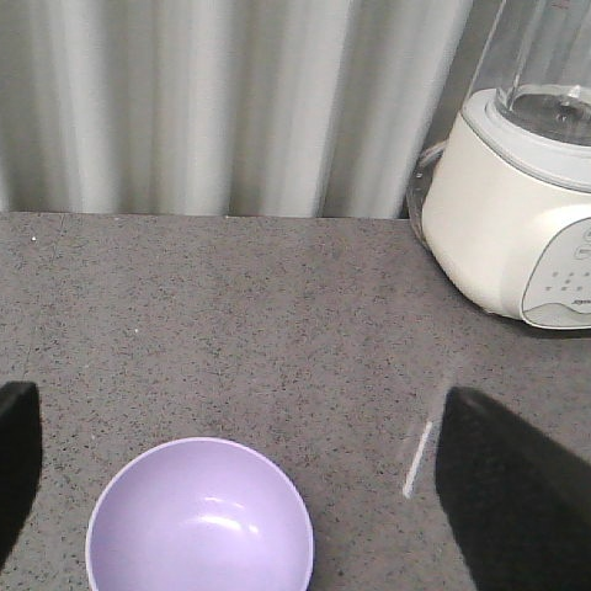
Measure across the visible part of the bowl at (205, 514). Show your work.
Actual size ≈ 13.1 cm
Endpoints: (91, 514), (308, 514)
Size in pixels = 308 − 91 = 217 px
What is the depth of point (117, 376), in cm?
52.9
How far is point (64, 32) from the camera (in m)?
0.591
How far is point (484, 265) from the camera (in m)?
0.586
